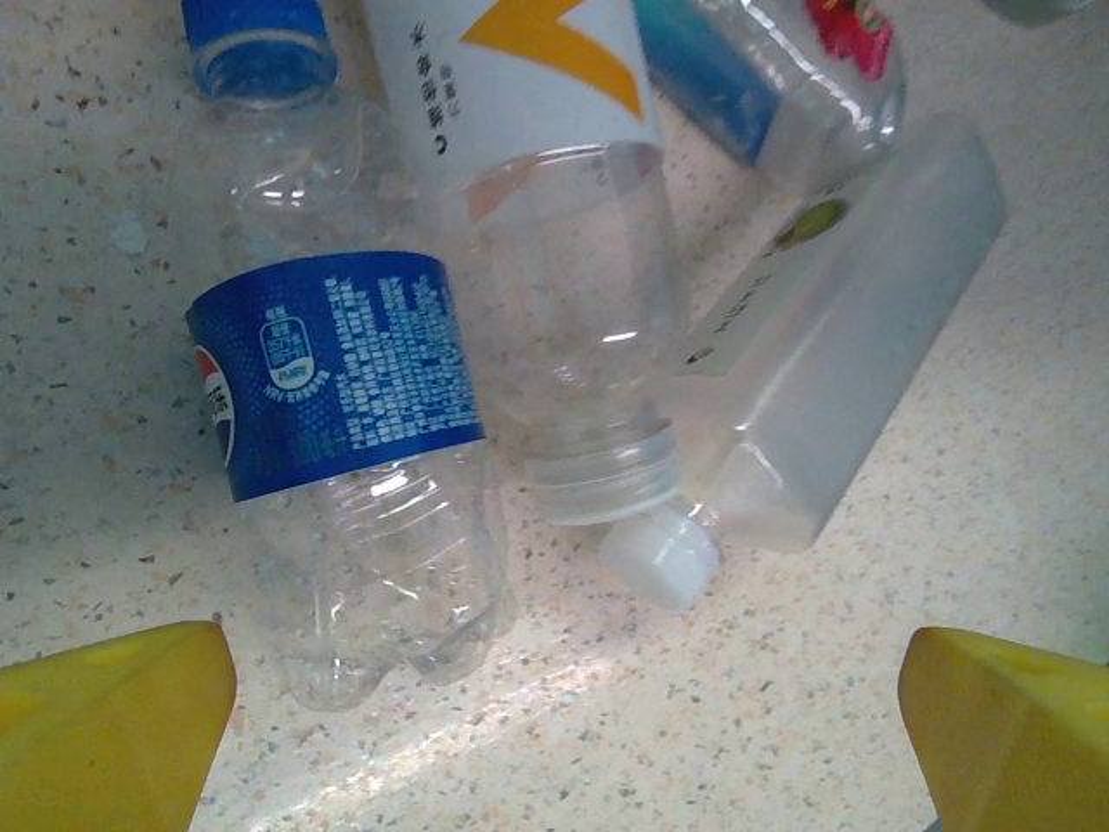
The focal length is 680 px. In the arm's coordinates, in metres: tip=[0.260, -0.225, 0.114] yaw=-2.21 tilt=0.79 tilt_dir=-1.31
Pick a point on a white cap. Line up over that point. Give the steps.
White cap: pixel (662, 557)
Going straight down, the gripper lands at: (432, 609)
Error right in the picture ≈ 0.067 m
Error up in the picture ≈ 0.007 m
Picture right, in the arm's axes = (cos(yaw), sin(yaw)) = (cos(-2.21), sin(-2.21)) = (-0.597, -0.803)
Picture up, in the arm's axes = (-sin(yaw), cos(yaw)) = (0.803, -0.597)
Move = error right × picture right + error up × picture up = 0.067 × (-0.597, -0.803) + 0.007 × (0.803, -0.597) = (-0.034, -0.058) m
New position = tip + move = (0.260, -0.225) + (-0.034, -0.058) = (0.226, -0.283) m
Length of the move = √((-0.034)² + (-0.058)²) = 0.067 m
Lined up to begin with (within 0.02 m)? 0.067 ≥ 0.02, so no
